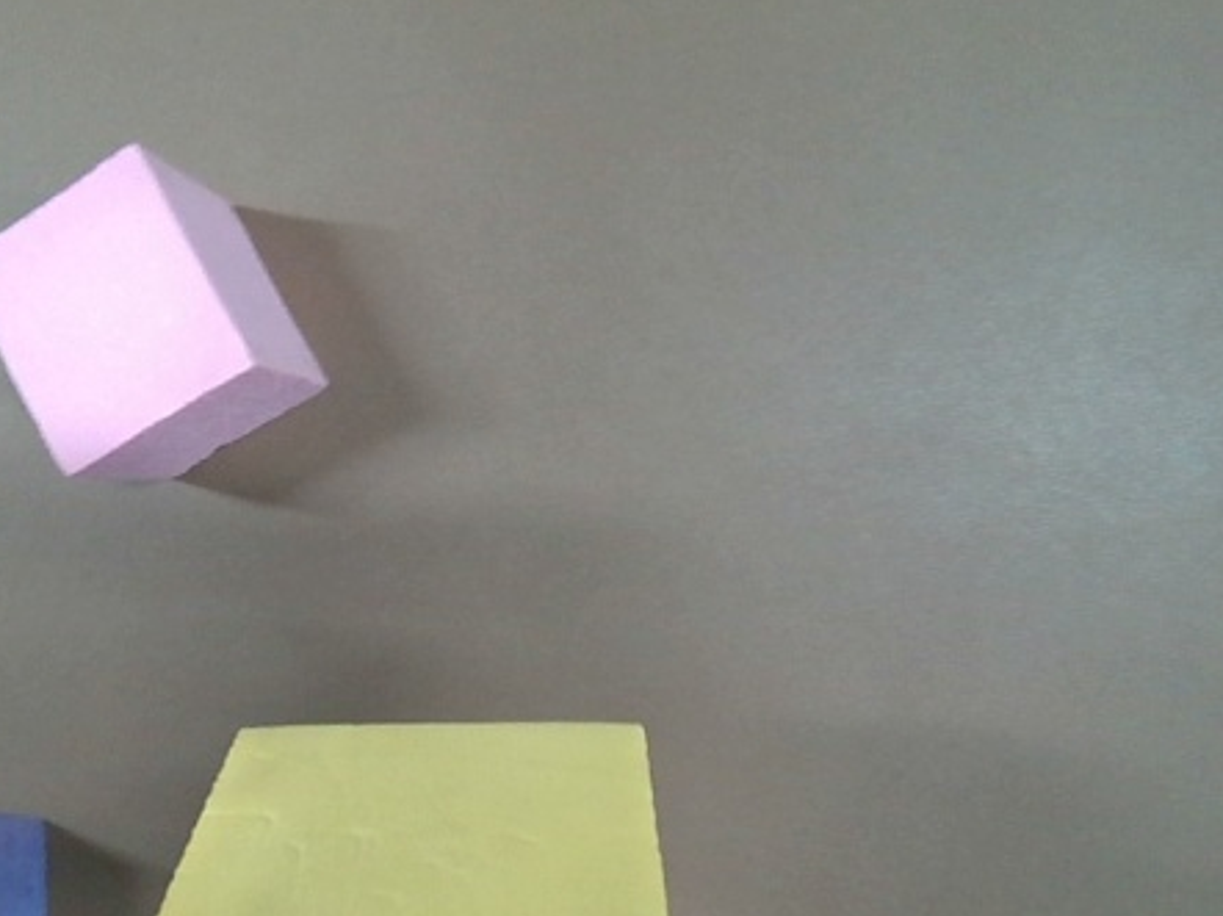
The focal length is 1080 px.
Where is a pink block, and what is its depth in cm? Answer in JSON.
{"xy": [128, 308], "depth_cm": 26.7}
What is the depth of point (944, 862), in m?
0.312
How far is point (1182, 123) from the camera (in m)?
0.278
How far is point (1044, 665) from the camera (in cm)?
30.1
